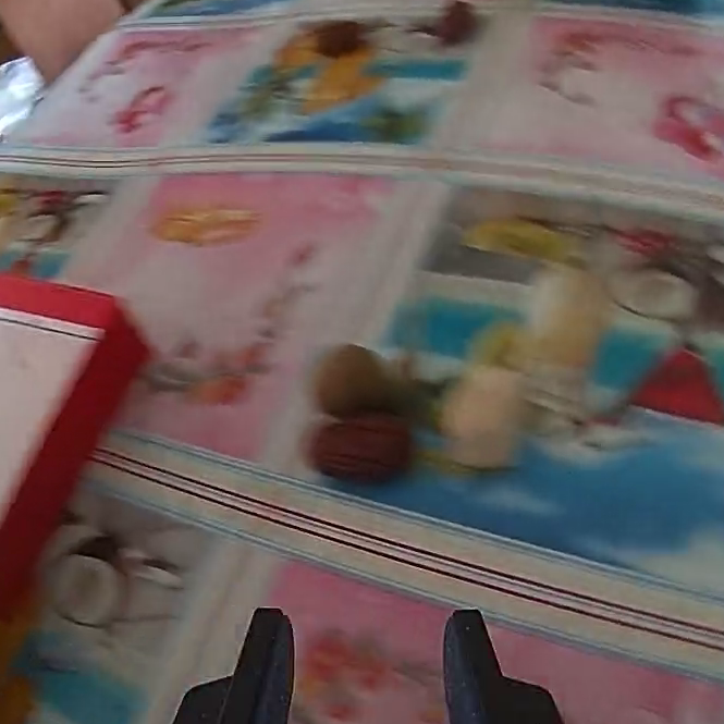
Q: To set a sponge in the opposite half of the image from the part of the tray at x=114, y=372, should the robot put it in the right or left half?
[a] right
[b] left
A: a
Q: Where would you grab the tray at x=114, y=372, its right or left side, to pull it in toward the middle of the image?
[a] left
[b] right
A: b
